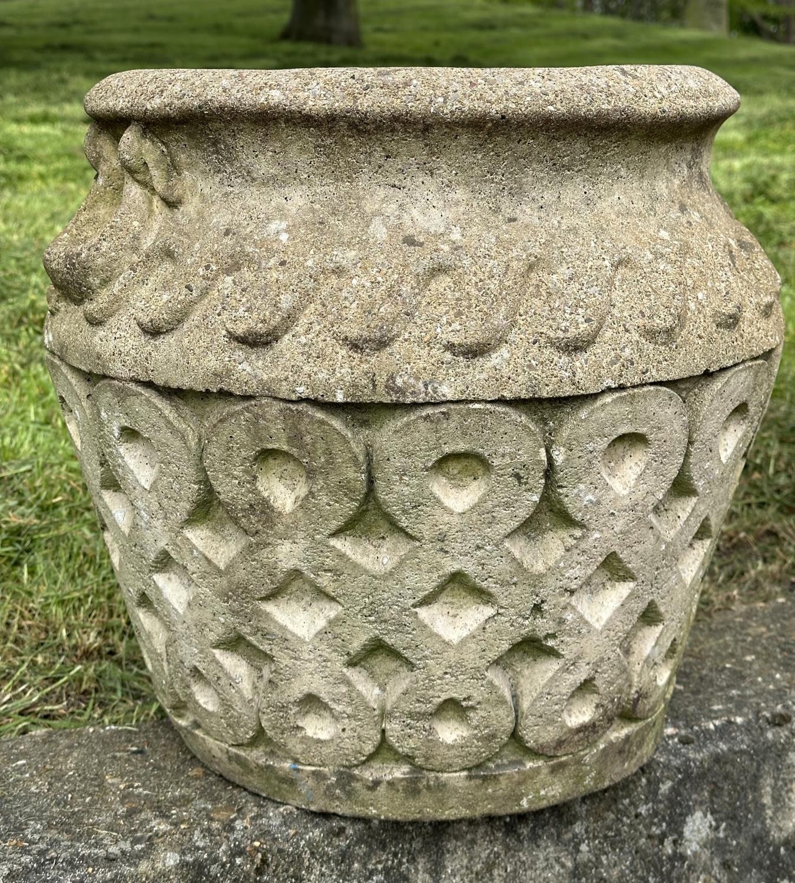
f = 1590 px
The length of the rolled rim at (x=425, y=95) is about 0.376 metres.
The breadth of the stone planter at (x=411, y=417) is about 0.450 metres.
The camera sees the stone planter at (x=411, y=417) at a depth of 0.911 metres.
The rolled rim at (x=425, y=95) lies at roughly 0.904 metres from the camera.
